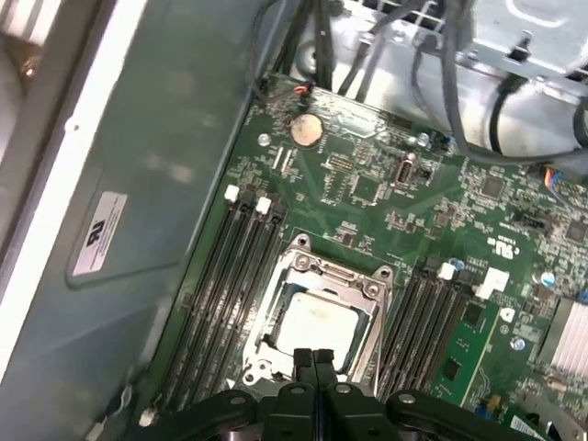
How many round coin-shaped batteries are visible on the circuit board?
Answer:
There is one coin-shaped battery visible on the circuit board.
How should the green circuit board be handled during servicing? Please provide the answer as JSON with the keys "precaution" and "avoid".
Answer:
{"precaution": "Disconnect the power and ground against static before touching the board", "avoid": "Pressing on or scraping the small components"}
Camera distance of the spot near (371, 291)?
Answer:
approx. 223 millimetres
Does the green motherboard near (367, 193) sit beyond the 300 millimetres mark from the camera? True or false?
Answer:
false
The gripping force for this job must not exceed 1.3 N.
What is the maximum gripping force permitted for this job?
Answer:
The maximum permitted gripping force is 1.3 N.
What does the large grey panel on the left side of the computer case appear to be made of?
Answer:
Painted or coated metal
